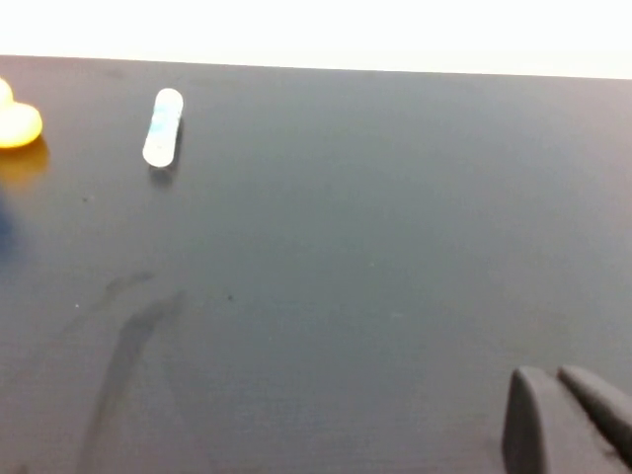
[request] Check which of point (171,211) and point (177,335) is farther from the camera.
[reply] point (171,211)
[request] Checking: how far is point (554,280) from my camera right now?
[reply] 36.0 centimeters
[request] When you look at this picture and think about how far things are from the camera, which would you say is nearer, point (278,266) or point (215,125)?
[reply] point (278,266)
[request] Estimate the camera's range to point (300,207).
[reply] 40.4 centimeters
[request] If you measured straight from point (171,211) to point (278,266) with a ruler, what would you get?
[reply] 8.9 centimeters
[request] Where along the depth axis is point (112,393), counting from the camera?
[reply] 27.9 centimeters
